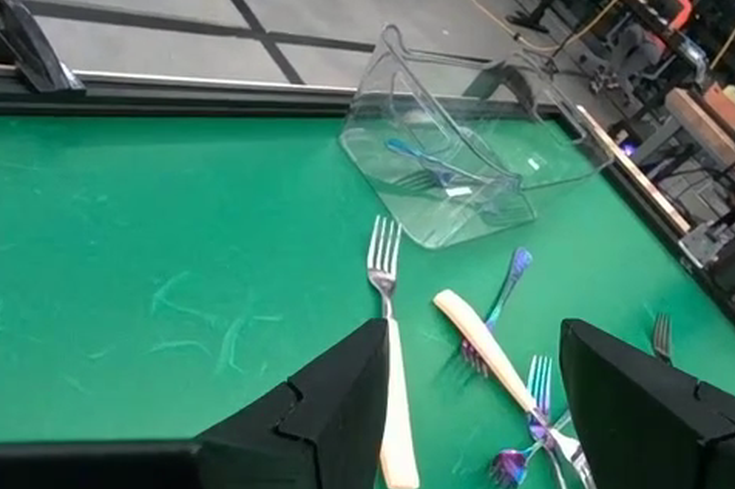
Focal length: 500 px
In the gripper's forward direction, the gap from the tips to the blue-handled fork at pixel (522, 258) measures 368 mm.
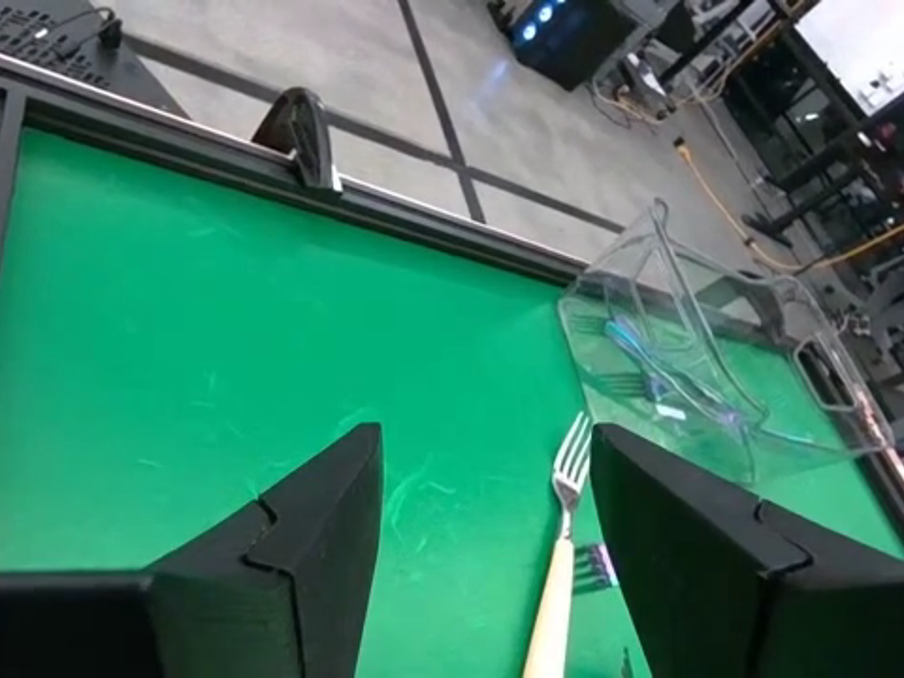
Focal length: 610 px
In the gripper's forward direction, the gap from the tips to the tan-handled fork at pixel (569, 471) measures 232 mm.
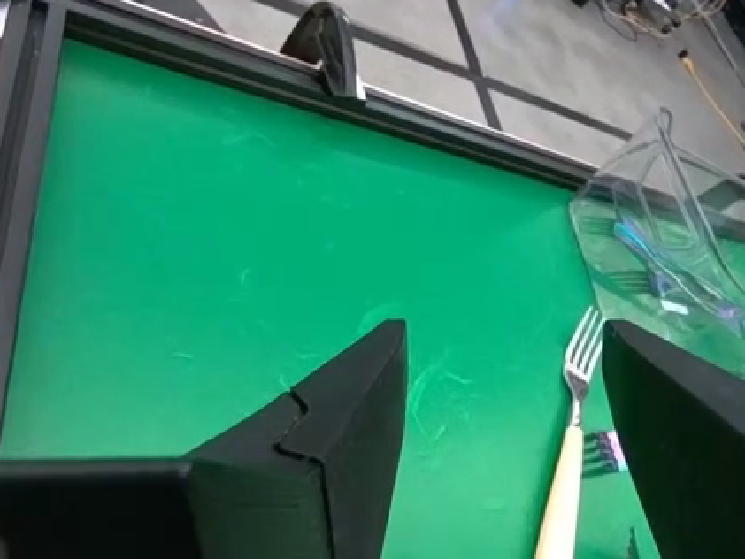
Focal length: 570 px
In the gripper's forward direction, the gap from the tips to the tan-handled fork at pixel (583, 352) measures 242 mm.
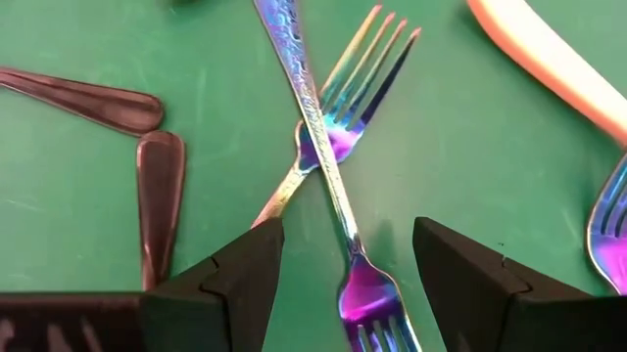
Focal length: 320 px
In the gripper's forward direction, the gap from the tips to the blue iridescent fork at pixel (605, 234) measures 26 mm.
